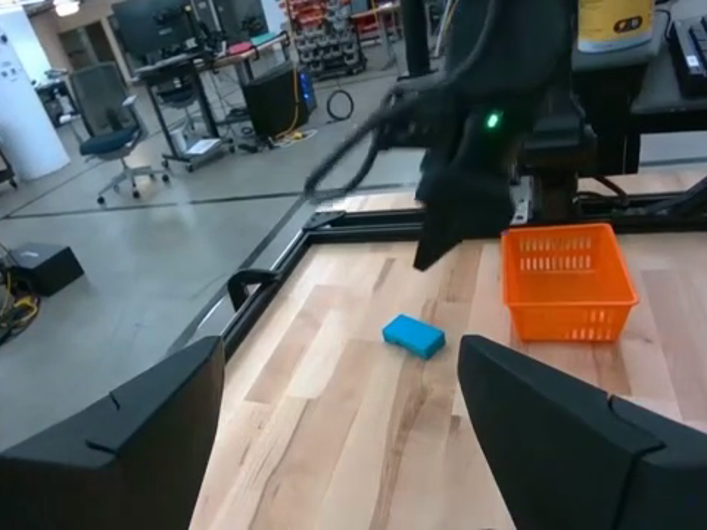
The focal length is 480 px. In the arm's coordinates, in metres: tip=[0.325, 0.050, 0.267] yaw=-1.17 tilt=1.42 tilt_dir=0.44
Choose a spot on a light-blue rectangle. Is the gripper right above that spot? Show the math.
Light-blue rectangle: pixel (413, 337)
Spot straight below the gripper: below the picture
Offset right in the picture ~ 0.044 m
Offset up in the picture ~ 0.333 m
Picture right, in the arm's axes = (cos(yaw), sin(yaw)) = (cos(-1.17), sin(-1.17)) = (0.390, -0.921)
Picture up, in the arm's axes = (-sin(yaw), cos(yaw)) = (0.921, 0.390)
Move = offset right * picture right + offset up * picture up = 0.044 * (0.390, -0.921) + 0.333 * (0.921, 0.390) = (0.324, 0.089) m
New position = tip + move = (0.325, 0.050) + (0.324, 0.089) = (0.649, 0.139) m
Length of the move = sqrt(0.324**2 + 0.089**2) = 0.336 m
Lined up (within 0.02 m)? 0.336 >= 0.02, so no
